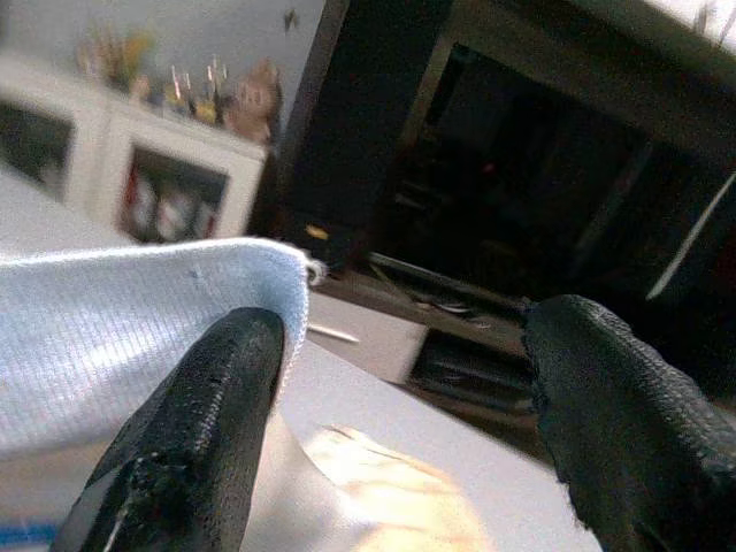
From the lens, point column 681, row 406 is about 63 millimeters away.
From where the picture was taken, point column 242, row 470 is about 68 millimeters away.
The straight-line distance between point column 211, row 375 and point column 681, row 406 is 67 millimeters.
